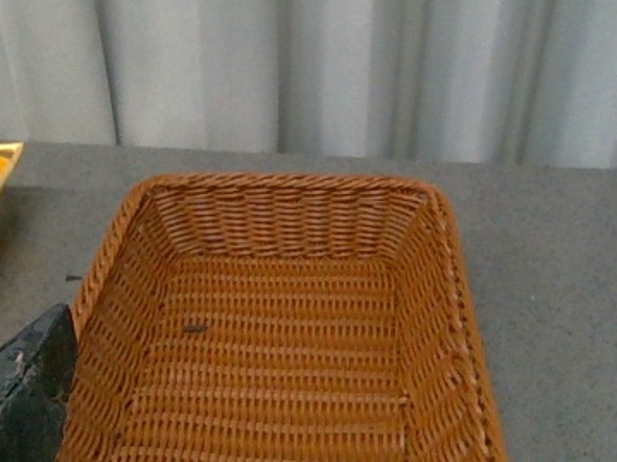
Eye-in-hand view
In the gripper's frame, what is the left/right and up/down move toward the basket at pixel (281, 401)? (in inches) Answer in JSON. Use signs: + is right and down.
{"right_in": -0.5, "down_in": 10.4}
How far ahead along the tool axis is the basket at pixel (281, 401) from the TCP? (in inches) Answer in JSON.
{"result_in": 8.5}
